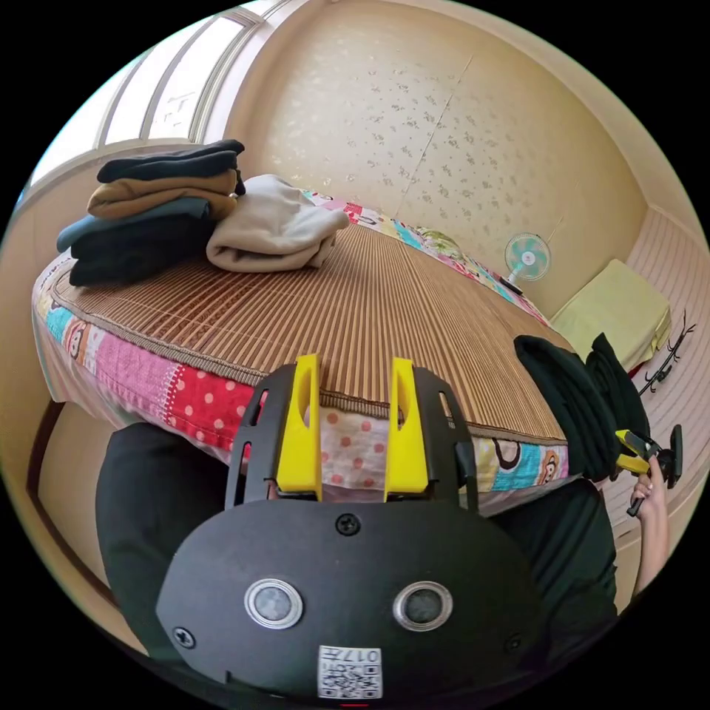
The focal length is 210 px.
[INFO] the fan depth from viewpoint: 51.0 in.
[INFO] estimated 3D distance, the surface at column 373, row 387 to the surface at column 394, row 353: 3.0 in.
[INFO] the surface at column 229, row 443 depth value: 6.3 in.
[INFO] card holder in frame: NO.
